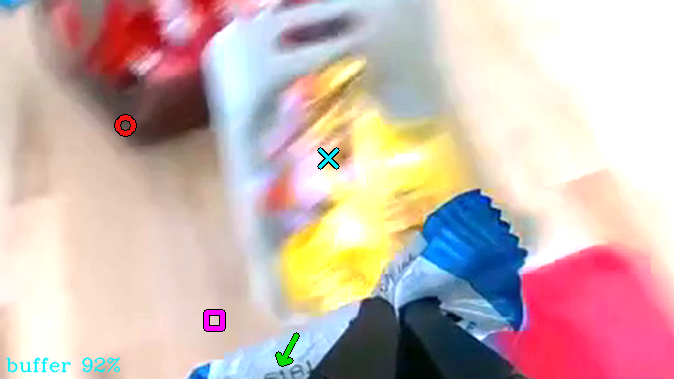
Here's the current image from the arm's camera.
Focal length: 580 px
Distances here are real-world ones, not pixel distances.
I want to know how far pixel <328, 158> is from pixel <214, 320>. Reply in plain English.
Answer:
About 116mm.
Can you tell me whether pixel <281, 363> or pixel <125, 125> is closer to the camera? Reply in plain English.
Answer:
Should be pixel <281, 363>.
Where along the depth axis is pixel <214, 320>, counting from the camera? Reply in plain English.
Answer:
Somewhere near 337mm.
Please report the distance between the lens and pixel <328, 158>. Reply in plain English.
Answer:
The depth is 340mm.
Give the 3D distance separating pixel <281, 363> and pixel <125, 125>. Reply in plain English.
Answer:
About 305mm, straight-line.
